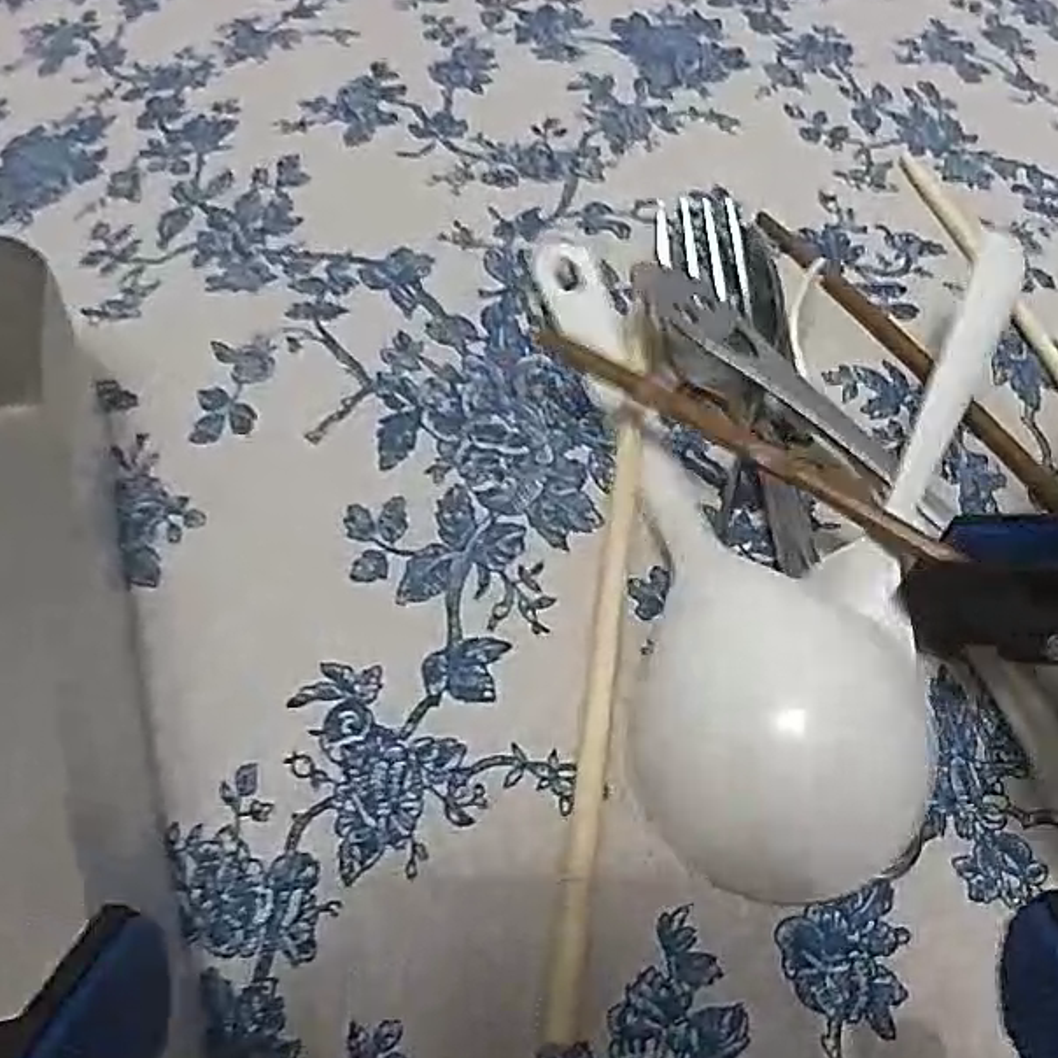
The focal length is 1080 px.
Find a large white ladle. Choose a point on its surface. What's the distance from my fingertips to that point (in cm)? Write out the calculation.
Where the fingertips would meet: pixel (585, 892), depth ≈ 13.1 cm
Large white ladle: pixel (778, 729), depth ≈ 17.9 cm
Ahead = object depth - fingertip depth = 17.9 - 13.1 = 4.8 cm
Right of the fingertips ≈ 3.2 cm
Down from the fingertips ≈ -1.5 cm
Distance = sqrt(ahead^2 + right^2 + down^2) = sqrt(4.8^2 + 3.2^2 + (-1.5)^2) = 6.0 cm
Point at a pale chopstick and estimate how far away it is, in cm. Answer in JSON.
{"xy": [923, 183], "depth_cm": 31.1}
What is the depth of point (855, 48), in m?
0.371
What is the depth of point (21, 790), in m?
0.196
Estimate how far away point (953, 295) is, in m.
0.287
